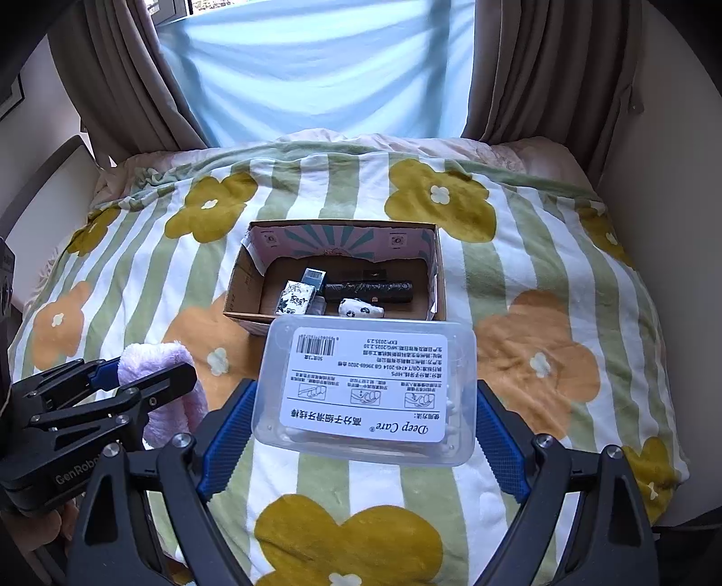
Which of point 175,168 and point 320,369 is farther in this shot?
point 175,168

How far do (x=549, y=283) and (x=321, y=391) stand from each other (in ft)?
1.626

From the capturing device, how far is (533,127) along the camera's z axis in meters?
0.649

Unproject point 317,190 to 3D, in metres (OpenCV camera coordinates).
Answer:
(-0.103, -0.278, 0.607)

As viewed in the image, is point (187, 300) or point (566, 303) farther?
point (187, 300)

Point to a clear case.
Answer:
[366,390]

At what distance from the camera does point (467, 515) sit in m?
0.274

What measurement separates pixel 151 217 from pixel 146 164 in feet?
1.156

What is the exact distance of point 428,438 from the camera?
0.283ft

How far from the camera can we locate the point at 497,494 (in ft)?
0.960

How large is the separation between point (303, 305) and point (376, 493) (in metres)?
0.301

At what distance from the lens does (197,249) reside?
20.78 inches

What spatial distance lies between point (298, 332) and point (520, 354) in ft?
1.410

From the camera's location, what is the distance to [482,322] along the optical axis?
0.448 m

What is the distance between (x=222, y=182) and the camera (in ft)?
2.100

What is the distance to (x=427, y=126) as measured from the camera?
2.881 ft

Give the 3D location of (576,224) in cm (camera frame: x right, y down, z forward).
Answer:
(58.6, -22.9, 55.9)

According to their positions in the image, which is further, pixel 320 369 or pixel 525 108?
pixel 525 108
